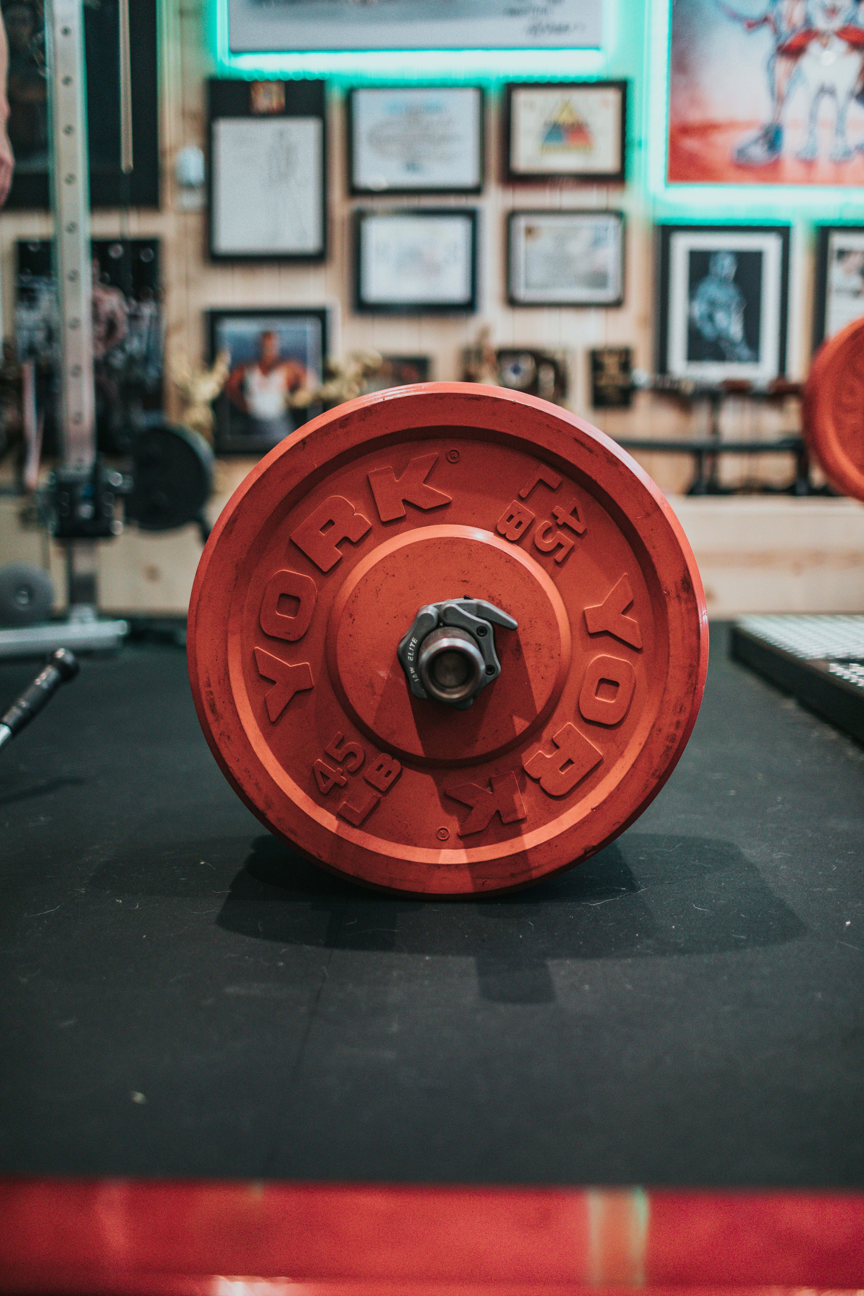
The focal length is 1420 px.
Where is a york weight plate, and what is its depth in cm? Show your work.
Location: (421, 701)
Opposite edges: (192, 651), (705, 627)
Size in the image = sqrt((705 - 192)**2 + (651 - 627)**2) = 514 px
Actual size ~ 44.2 cm
Depth = focal length * actual size / size in the image = 1420 * 44.2 / 514 = 122.1 cm
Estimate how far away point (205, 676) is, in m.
1.218
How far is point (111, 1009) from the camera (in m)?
1.136
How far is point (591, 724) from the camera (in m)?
1.223
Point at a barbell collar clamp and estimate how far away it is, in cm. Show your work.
Location: (452, 651)
Opposite edges: (418, 696), (487, 602)
Size in the image = sqrt((487 - 418)**2 + (696 - 602)**2) = 117 px
Actual size ~ 9.8 cm
Depth = focal length * actual size / size in the image = 1420 * 9.8 / 117 = 118.9 cm
